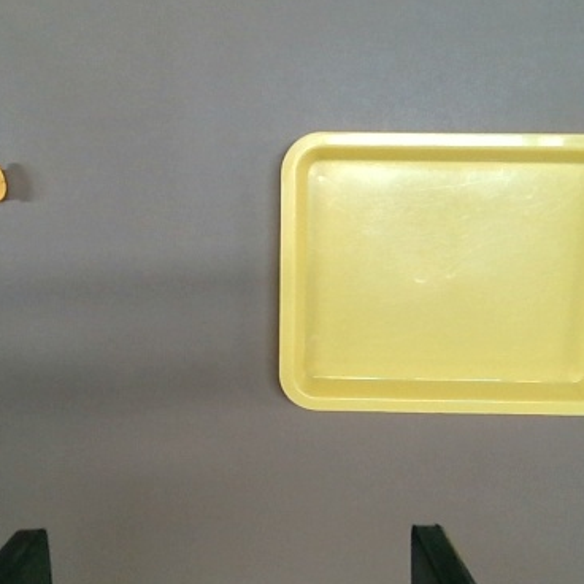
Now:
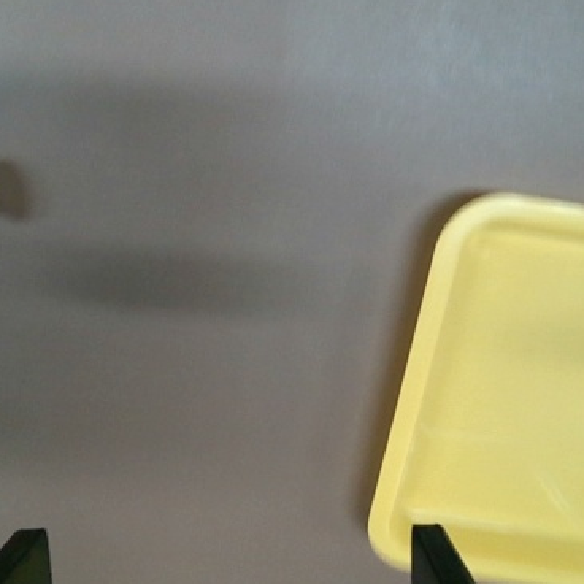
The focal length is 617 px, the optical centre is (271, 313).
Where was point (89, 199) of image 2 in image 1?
[69, 179]
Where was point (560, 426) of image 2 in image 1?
[401, 293]
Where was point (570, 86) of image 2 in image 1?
[348, 67]
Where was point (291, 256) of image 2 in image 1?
[199, 198]
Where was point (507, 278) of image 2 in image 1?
[339, 193]
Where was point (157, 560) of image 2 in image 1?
[142, 442]
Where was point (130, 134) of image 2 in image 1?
[90, 135]
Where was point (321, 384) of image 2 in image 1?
[234, 285]
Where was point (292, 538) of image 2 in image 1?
[235, 409]
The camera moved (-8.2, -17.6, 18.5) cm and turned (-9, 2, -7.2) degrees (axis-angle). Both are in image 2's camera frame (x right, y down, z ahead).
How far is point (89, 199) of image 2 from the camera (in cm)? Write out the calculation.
Same point in image 1: (69, 179)
Lens distortion: small
With the camera's turn undone = (69, 179) rotated by (9, -2, 7.2) degrees = (60, 43)
Disparity in y = 43 - 199 = -156 px
Pixels from centre = 43 - 313 = -270 px
Depth = (focal length · move down - pixels from centre · move ahead) / disparity = (617 · (-17.6) - (-270) · 18.5) / (-156) = (-10859.2 - (-4995)) / (-156) = -5864.2 / (-156) = 37.6 cm
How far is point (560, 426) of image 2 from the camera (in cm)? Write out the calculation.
Same point in image 1: (401, 293)
Lens distortion: small
With the camera's turn undone = (401, 293) rotated by (9, -2, 7.2) degrees = (388, 211)
Disparity in y = 211 - 426 = -215 px
Pixels from centre = 211 - 313 = -102 px
Depth = (focal length · move down - pixels from centre · move ahead) / disparity = (617 · (-17.6) - (-102) · 18.5) / (-215) = (-10859.2 - (-1887)) / (-215) = -8972.2 / (-215) = 41.7 cm
